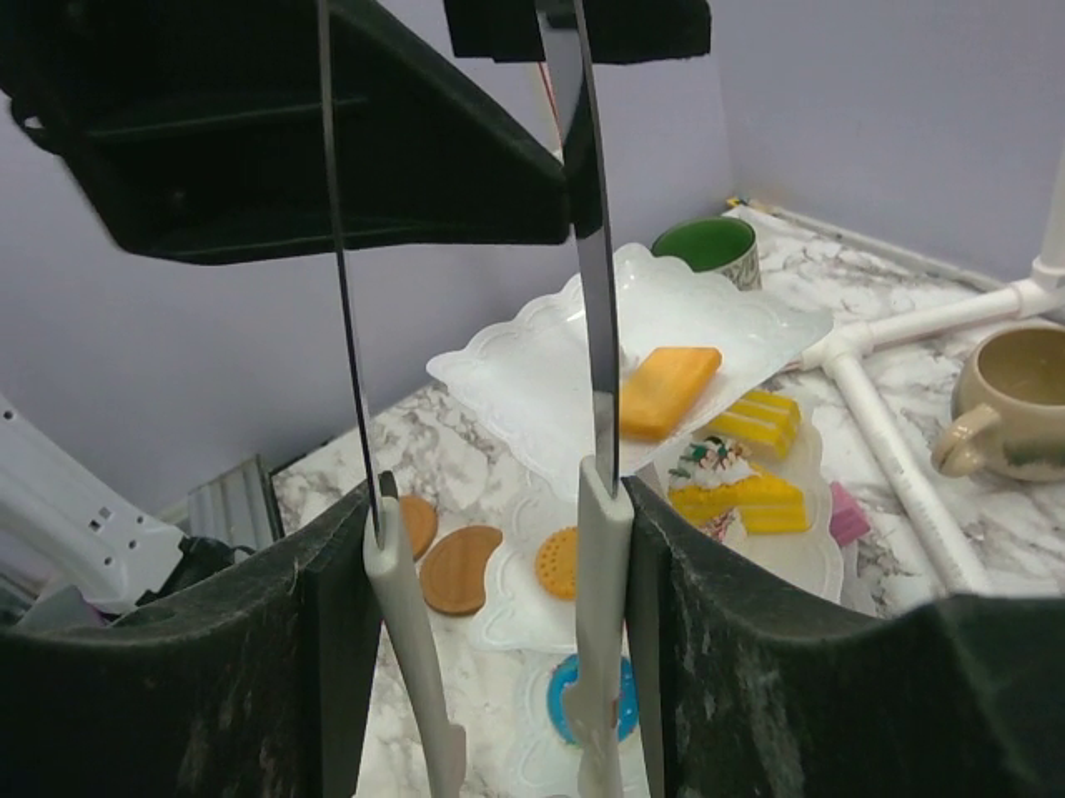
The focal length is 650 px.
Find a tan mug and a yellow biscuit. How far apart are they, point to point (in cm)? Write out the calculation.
Tan mug: at (1007, 403), depth ≈ 43.1 cm
Yellow biscuit: at (556, 557), depth ≈ 38.3 cm
Offset in the image plane ≈ 31.6 cm
Depth offset = 43.1 - 38.3 = 4.8 cm
Distance = sqrt(offset in the image plane^2 + depth offset^2) = sqrt(31.6^2 + 4.8^2) = 32.0 cm
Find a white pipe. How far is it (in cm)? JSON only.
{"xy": [956, 561], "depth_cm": 42.7}
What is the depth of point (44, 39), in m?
0.10
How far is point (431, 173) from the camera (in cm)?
10.3
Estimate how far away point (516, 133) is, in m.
0.10
